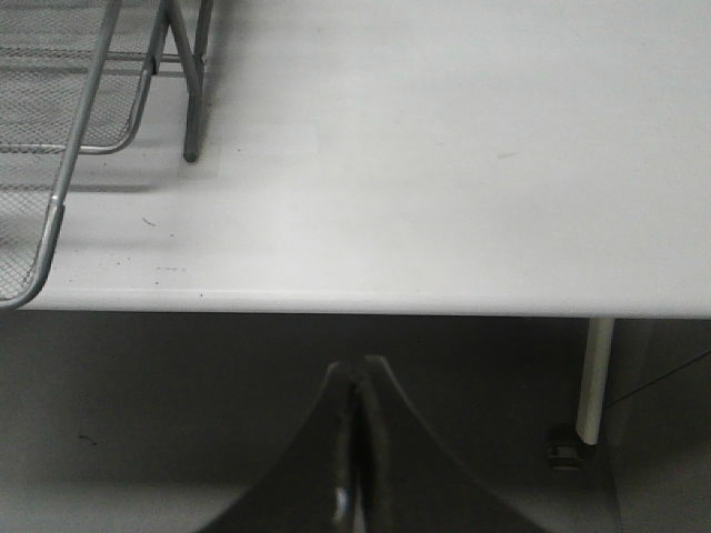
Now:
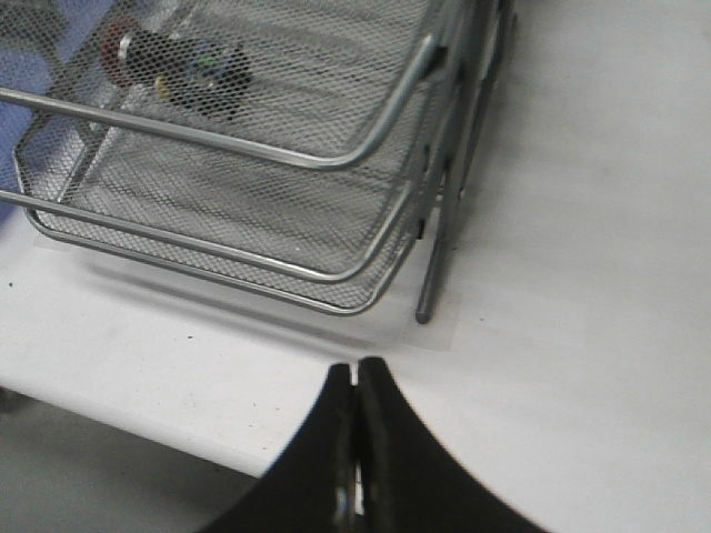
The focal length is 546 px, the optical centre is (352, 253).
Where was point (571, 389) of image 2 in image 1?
[311, 180]
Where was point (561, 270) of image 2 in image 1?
[294, 104]
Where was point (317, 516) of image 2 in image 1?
on the gripper
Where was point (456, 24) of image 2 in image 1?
out of view
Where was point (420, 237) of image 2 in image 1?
[157, 73]
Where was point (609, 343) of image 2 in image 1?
[334, 145]
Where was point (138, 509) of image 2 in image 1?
[18, 510]
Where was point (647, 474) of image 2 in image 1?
[368, 220]
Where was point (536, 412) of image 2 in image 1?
[287, 201]
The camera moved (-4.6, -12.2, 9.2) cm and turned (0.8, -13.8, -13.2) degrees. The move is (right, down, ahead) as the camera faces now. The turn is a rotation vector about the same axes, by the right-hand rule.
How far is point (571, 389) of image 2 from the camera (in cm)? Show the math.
In image 1: (311, 180)
Lens distortion: small
Without the rotation = (311, 180) rotated by (-0.8, 13.8, 13.2) degrees = (459, 194)
Shift in y = 194 - 389 = -195 px
Pixels from centre = 194 - 253 = -59 px
Depth = (focal length * move down - pixels from centre * move ahead) / shift = (546 * (-12.2) - (-59) * 9.2) / (-195) = (-6661.2 - (-542.8)) / (-195) = -6118.4 / (-195) = 31.4 cm
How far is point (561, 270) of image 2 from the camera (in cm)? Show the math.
In image 1: (294, 104)
Lens distortion: small
Without the rotation = (294, 104) rotated by (-0.8, 13.8, 13.2) degrees = (460, 116)
Shift in y = 116 - 270 = -154 px
Pixels from centre = 116 - 253 = -137 px
Depth = (focal length * move down - pixels from centre * move ahead) / shift = (546 * (-12.2) - (-137) * 9.2) / (-154) = (-6661.2 - (-1260.4)) / (-154) = -5400.8 / (-154) = 35.1 cm
